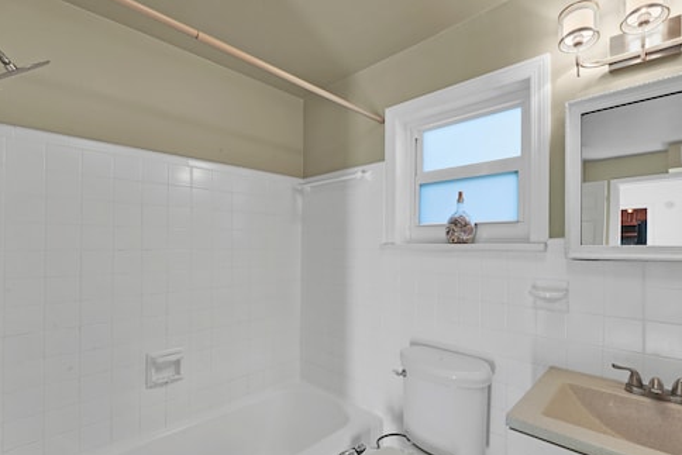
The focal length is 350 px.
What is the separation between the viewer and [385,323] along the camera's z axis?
185 cm

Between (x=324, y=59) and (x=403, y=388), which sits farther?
(x=324, y=59)

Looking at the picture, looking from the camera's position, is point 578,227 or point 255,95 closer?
point 578,227

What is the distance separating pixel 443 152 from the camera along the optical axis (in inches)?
71.2

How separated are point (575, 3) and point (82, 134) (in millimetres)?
2083

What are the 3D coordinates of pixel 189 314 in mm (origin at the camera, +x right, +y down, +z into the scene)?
(-796, 481, 1935)

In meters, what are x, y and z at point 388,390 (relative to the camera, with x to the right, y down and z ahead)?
(0.27, 0.89, 1.80)

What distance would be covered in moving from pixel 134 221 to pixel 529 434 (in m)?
1.86

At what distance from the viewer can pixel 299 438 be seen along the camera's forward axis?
2.05 metres

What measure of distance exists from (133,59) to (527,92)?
187 centimetres

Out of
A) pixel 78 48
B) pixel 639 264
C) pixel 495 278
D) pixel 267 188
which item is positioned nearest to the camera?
pixel 639 264

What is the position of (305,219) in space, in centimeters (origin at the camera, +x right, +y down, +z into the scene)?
(-22, -4, 242)

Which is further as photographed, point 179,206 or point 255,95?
point 255,95

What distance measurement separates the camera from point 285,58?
2085 millimetres

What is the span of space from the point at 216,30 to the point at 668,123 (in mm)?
1969

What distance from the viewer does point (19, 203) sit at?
1533 mm

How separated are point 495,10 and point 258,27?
3.65 ft

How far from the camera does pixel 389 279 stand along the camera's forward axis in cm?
186

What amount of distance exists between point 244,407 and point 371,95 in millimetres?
1969

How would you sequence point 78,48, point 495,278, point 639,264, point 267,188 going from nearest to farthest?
point 639,264, point 495,278, point 78,48, point 267,188

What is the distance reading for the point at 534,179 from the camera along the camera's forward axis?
53.4 inches

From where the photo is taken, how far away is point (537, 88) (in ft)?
4.46

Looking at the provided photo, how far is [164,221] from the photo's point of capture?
1.89 m
